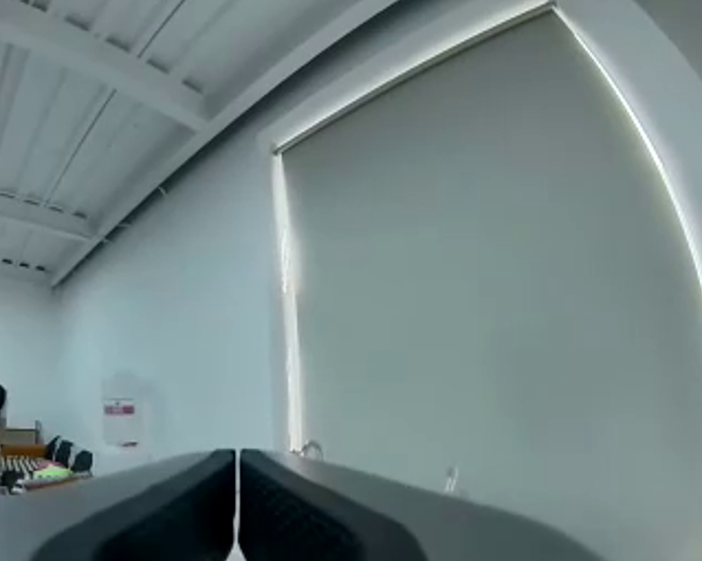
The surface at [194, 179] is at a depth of 210.4 cm.
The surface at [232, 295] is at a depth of 168.6 cm.
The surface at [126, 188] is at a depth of 230.9 cm.
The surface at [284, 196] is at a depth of 186.3 cm.
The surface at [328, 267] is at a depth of 162.9 cm.
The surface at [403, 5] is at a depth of 149.4 cm.
